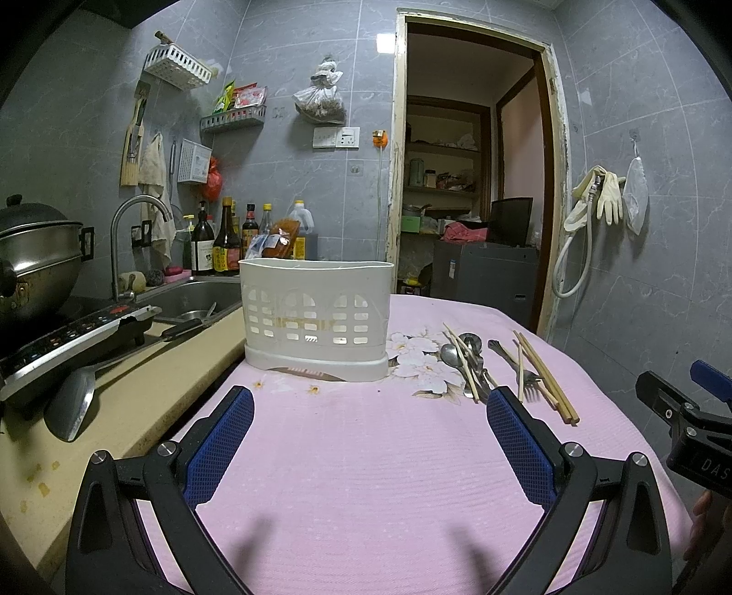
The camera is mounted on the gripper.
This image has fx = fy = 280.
<question>What depth does the camera see the point at (411, 91) at? No need to be exact. Don't use digits.</question>
<answer>one hundred seventy-nine centimetres</answer>
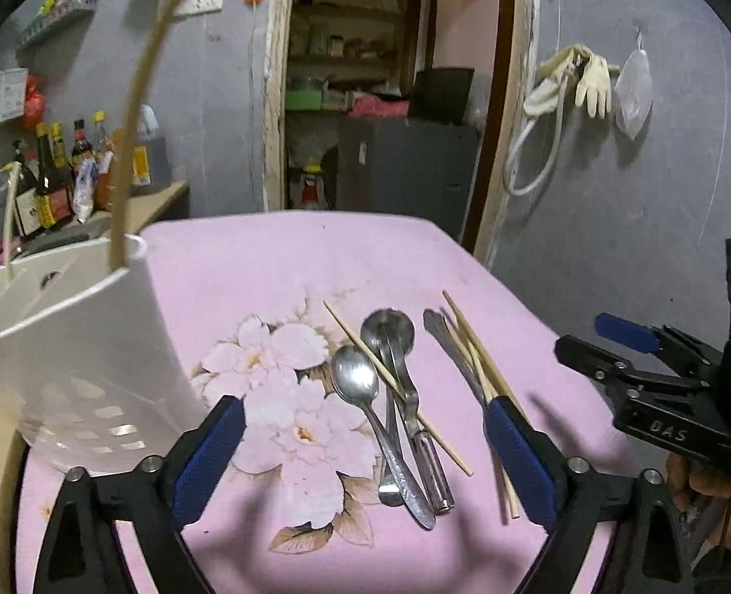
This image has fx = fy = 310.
<question>What depth does the camera see the point at (423, 529) at? No need to be exact. Don't use digits.</question>
<answer>thirteen centimetres</answer>
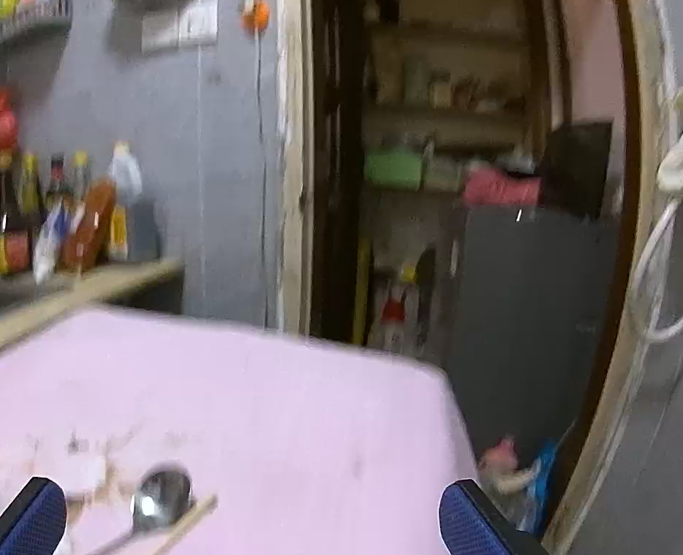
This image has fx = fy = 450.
<question>What depth does the camera see the point at (523, 89) at? No need to be exact. Don't use digits.</question>
<answer>one hundred eighty-five centimetres</answer>
